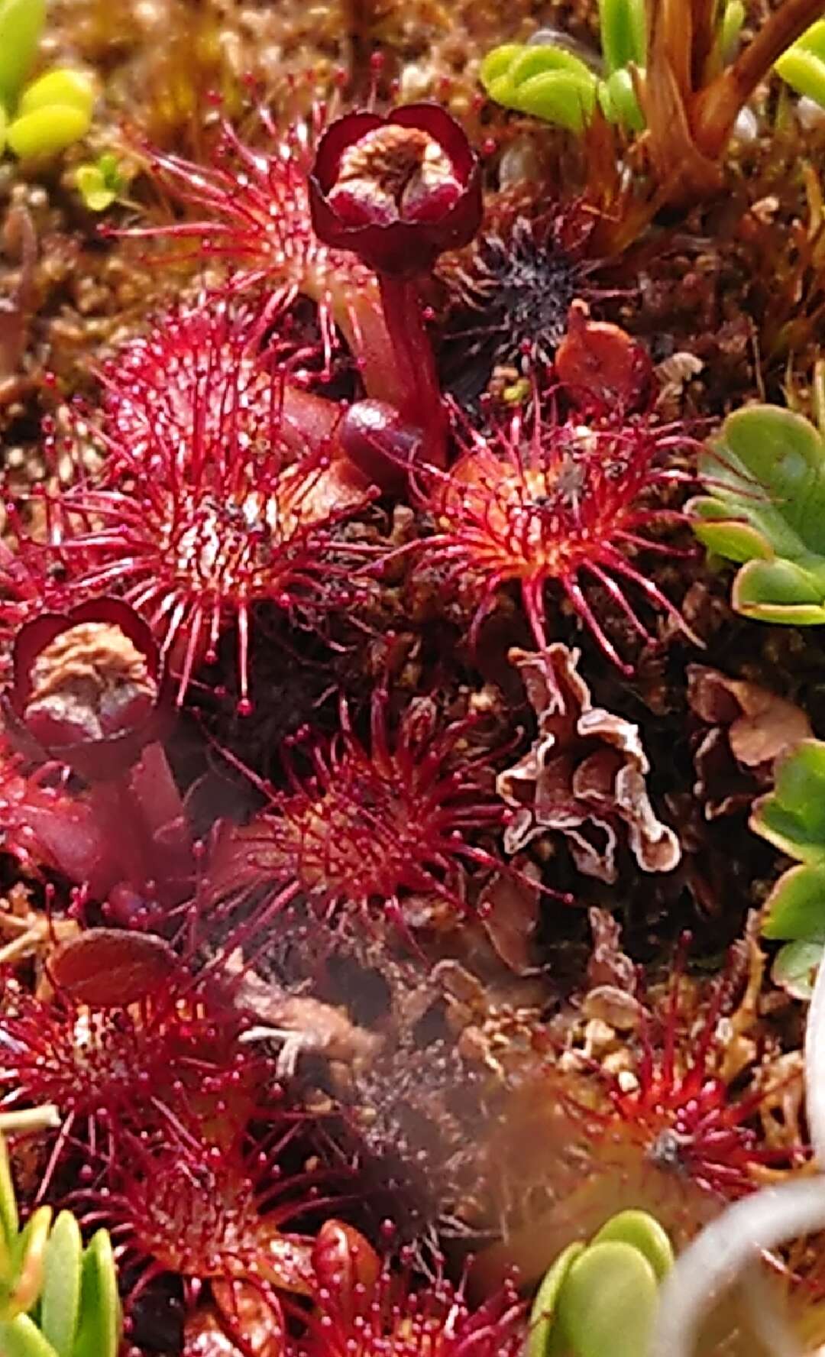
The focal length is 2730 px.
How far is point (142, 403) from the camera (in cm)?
8.2
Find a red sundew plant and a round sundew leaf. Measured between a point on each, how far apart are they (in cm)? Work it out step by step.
Red sundew plant: at (208, 493), depth ≈ 8.2 cm
Round sundew leaf: at (113, 966), depth ≈ 7.6 cm
Offset in the image plane ≈ 1.4 cm
Depth offset = 8.2 - 7.6 = 0.6 cm
Distance = sqrt(offset in the image plane^2 + depth offset^2) = sqrt(1.4^2 + 0.6^2) = 1.5 cm
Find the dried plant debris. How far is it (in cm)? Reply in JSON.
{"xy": [581, 775], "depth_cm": 7.9}
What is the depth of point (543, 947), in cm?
8.0
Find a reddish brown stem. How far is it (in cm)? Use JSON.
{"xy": [415, 364], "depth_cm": 8.2}
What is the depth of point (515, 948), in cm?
7.9
